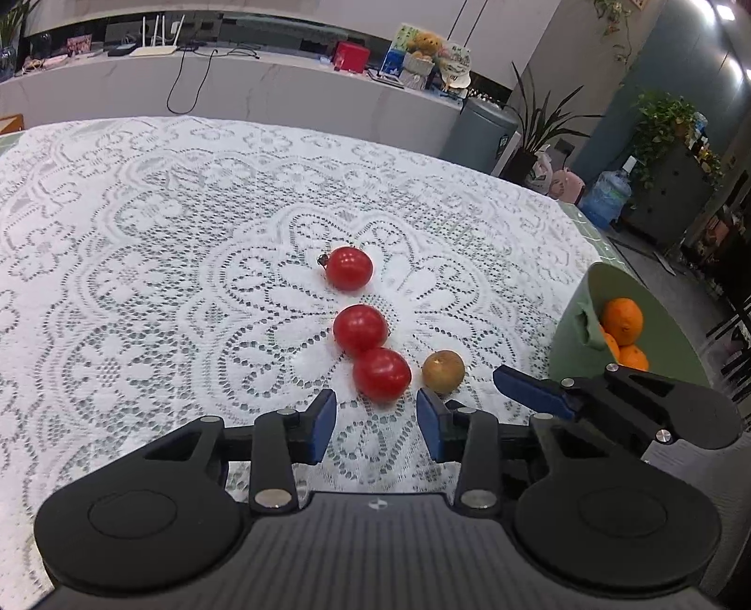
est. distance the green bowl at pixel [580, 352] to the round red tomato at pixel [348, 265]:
0.166 m
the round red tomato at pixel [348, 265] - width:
0.033 m
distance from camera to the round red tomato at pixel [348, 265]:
0.234 m
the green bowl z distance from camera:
0.199 m
